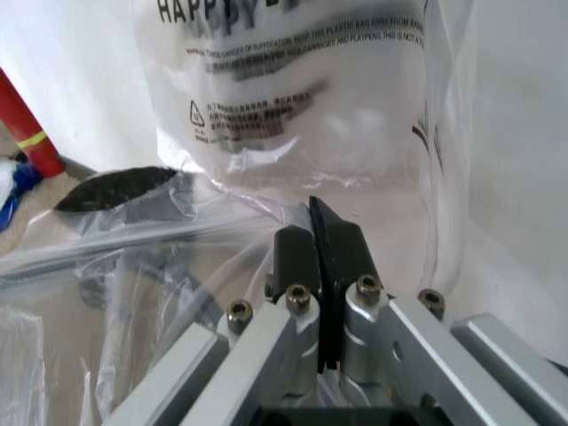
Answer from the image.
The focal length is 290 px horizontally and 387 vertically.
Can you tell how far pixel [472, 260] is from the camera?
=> 24.1 centimeters
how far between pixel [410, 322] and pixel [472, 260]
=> 21.3 centimeters
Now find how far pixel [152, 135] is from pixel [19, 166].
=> 68.0 centimeters
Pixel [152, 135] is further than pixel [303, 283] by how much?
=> 32.4 centimeters
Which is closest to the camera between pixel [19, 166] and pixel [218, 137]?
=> pixel [218, 137]
